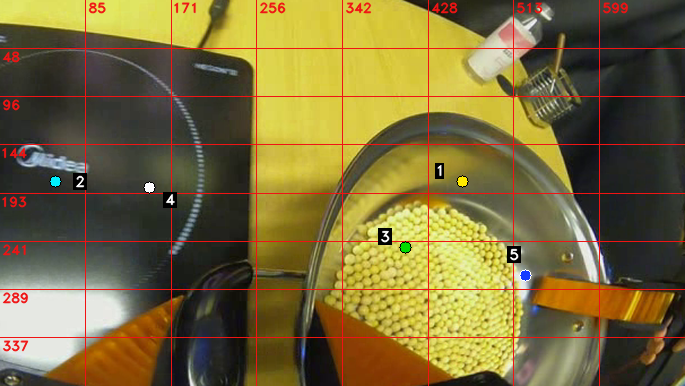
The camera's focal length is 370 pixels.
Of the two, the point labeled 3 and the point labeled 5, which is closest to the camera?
point labeled 3
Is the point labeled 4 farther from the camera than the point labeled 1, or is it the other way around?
point labeled 1
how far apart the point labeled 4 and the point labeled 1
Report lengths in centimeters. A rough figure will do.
21
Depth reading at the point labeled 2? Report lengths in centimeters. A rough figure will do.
16
